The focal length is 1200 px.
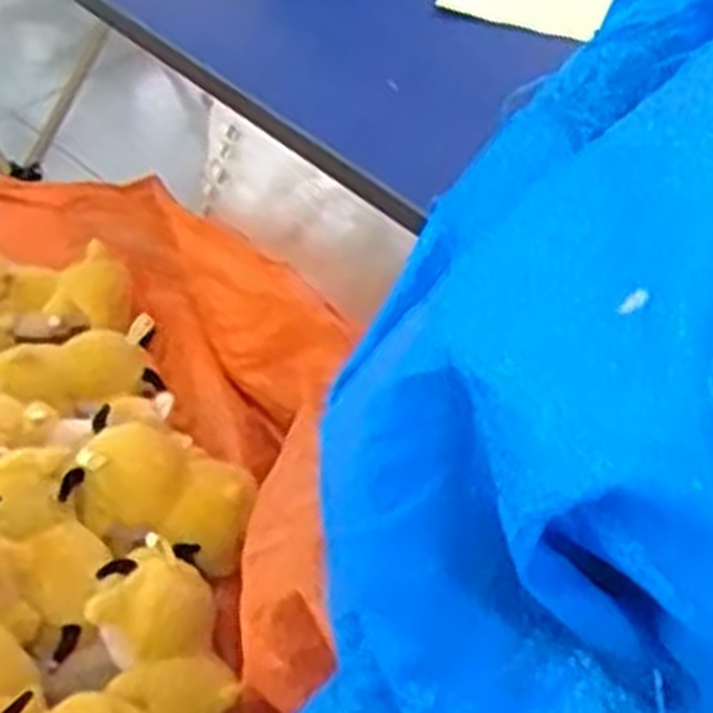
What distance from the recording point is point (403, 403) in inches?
14.15

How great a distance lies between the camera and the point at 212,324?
109.8cm

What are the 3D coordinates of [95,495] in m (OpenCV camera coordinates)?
(-0.198, 0.104, 0.923)

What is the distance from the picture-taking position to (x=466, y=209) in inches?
17.29

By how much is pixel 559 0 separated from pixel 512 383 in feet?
1.28

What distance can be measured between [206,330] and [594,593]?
786mm

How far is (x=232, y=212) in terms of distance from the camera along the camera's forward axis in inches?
42.12

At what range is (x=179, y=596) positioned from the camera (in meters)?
0.84

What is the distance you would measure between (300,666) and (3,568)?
22.9cm

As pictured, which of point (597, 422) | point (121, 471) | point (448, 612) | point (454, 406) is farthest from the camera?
point (121, 471)

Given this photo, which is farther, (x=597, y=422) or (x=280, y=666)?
(x=280, y=666)

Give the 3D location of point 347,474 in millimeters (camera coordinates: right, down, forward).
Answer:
(-3, 37, 392)

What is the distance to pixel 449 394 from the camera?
35.6cm

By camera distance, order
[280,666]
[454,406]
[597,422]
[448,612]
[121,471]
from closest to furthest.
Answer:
[597,422], [454,406], [448,612], [280,666], [121,471]

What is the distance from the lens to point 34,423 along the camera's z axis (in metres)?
0.94

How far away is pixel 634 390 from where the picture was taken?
0.29 metres

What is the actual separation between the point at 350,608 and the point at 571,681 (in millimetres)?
79

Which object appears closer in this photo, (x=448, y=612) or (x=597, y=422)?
(x=597, y=422)

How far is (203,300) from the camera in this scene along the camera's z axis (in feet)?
3.57

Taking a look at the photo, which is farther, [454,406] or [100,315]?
[100,315]

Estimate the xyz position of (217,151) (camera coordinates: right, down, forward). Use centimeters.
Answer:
(-12.3, -18.1, 104.4)

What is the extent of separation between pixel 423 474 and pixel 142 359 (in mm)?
759

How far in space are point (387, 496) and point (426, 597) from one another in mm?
40
